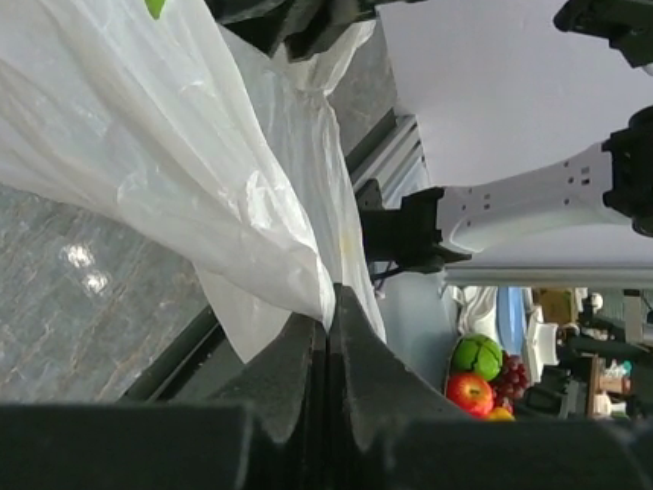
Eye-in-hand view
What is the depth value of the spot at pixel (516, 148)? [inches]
36.1 inches

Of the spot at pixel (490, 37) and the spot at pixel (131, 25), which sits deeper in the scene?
the spot at pixel (490, 37)

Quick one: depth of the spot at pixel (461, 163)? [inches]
38.1 inches

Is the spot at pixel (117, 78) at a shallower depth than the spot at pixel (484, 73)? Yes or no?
yes

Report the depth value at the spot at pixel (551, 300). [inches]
69.2 inches

